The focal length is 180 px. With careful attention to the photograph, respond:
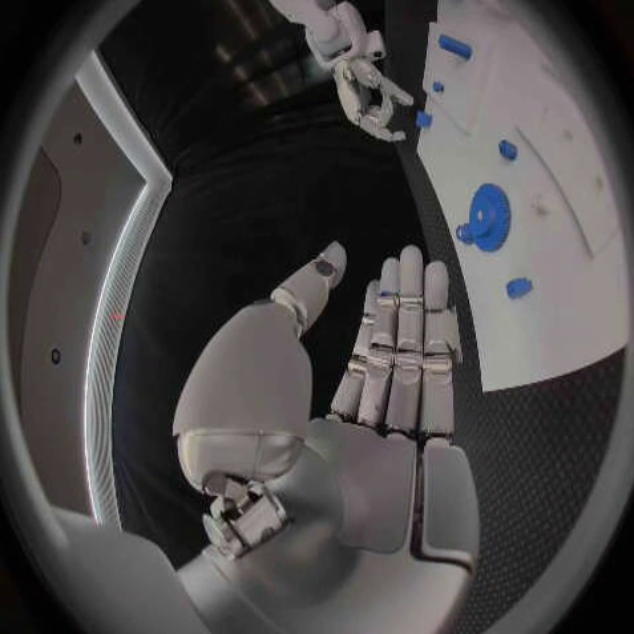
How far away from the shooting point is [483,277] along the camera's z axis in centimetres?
17.5

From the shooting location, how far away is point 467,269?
20.9 centimetres

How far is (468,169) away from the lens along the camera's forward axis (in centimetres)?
16.5

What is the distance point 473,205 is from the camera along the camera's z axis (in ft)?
0.509

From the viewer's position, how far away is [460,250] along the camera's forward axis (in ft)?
0.724

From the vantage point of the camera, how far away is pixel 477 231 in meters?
0.155

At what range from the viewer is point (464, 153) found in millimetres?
163

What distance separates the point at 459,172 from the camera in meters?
0.188

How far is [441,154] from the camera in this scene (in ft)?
0.736
